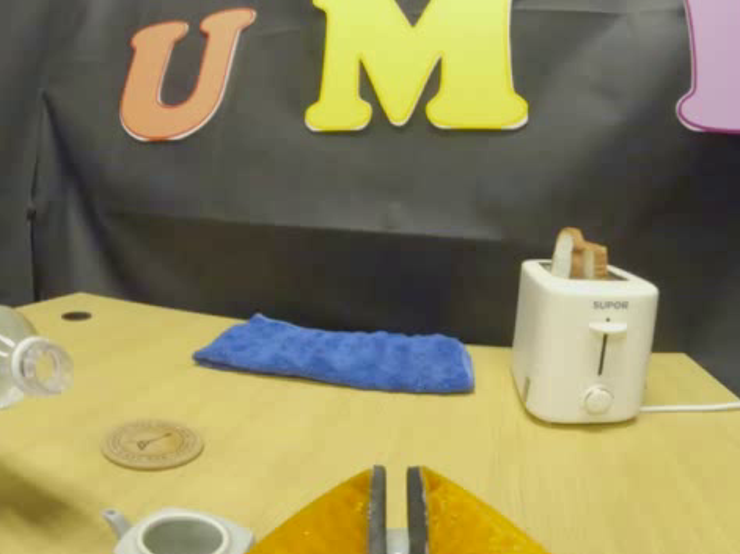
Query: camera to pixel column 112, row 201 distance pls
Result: Estimated at 90.9 cm.
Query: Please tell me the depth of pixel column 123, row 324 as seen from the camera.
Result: Depth: 75.1 cm.
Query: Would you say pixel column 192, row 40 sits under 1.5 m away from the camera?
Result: yes
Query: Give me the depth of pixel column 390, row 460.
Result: Estimated at 41.0 cm.
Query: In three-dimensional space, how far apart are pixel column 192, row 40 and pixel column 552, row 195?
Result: It's about 75.9 cm.
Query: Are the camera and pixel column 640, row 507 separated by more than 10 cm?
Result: yes
